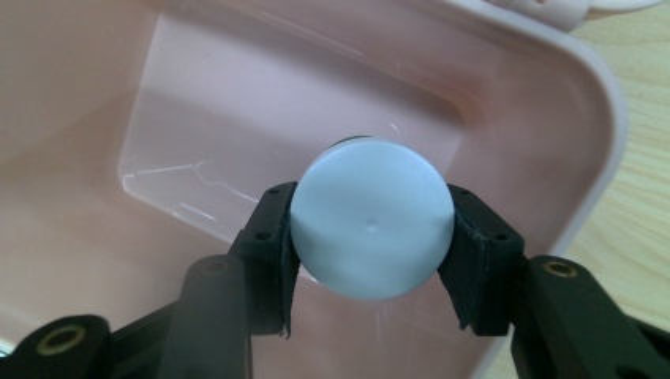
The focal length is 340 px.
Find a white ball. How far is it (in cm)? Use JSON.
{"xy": [373, 220], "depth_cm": 8.6}
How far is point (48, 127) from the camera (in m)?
0.184
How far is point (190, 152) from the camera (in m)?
0.231
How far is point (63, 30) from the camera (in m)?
0.172
